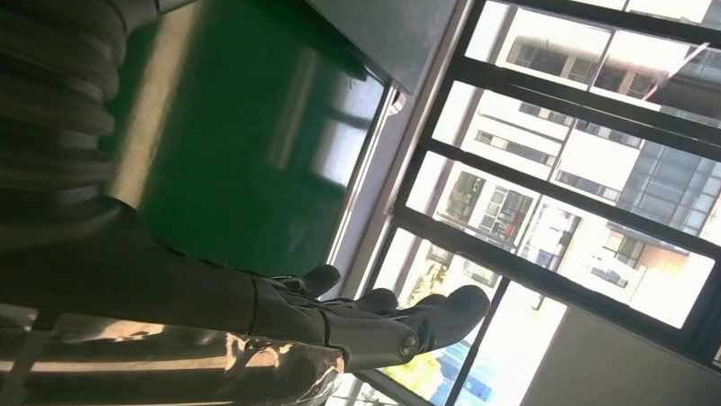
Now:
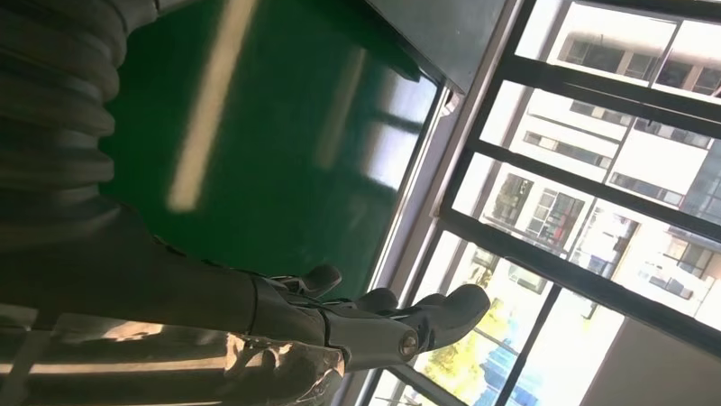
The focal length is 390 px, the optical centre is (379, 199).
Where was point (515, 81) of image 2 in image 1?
[465, 82]
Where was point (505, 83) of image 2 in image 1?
[455, 84]
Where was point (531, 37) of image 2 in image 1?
[480, 40]
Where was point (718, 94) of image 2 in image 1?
[648, 98]
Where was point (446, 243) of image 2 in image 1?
[401, 240]
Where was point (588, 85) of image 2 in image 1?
[534, 87]
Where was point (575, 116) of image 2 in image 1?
[523, 117]
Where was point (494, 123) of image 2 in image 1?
[446, 122]
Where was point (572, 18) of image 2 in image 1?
[519, 23]
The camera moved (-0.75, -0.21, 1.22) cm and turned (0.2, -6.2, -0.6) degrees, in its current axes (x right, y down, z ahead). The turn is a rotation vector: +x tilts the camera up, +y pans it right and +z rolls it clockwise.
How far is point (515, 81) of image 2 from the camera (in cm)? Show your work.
In image 1: (465, 82)
Lens distortion: small
With the camera's turn undone = (465, 82) rotated by (-0.2, 6.2, 0.6) degrees = (512, 81)
Parallax in x = 512 - 515 = -3 px, too small to triangulate
Depth by eye ≈ 259.0 cm
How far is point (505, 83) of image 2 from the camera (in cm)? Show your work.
In image 1: (455, 84)
Lens distortion: small
With the camera's turn undone = (455, 84) rotated by (-0.2, 6.2, 0.6) degrees = (501, 83)
Parallax in x = 501 - 505 = -4 px, too small to triangulate
Depth by eye ≈ 263.4 cm
